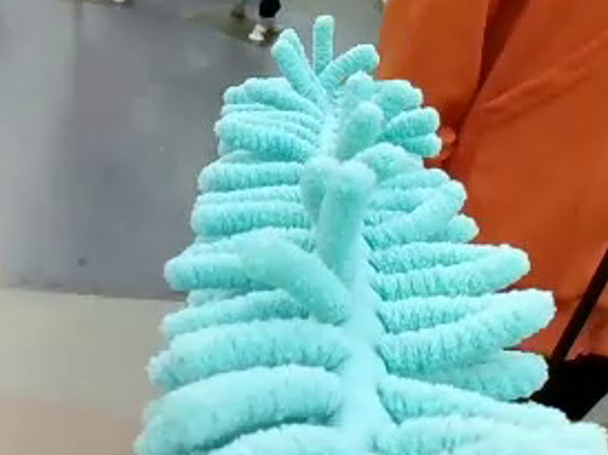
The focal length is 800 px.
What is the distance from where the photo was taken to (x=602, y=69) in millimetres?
612

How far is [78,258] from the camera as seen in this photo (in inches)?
74.03

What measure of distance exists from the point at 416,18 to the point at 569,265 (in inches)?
9.85

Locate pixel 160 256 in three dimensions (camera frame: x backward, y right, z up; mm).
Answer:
(-1966, -353, -72)

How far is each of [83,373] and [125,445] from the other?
121.8 centimetres

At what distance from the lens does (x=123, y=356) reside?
164.0 cm

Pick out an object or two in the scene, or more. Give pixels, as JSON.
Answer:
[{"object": "turquoise chenille duster", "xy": [347, 429]}]

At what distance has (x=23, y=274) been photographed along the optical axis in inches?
70.29

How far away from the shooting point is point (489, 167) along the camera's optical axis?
681 millimetres

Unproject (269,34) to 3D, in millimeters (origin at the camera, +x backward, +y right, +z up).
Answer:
(-3304, -143, 808)

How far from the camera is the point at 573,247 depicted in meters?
0.673

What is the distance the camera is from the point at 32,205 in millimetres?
2003

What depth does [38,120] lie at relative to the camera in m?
2.337

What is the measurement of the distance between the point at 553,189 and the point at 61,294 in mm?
1335
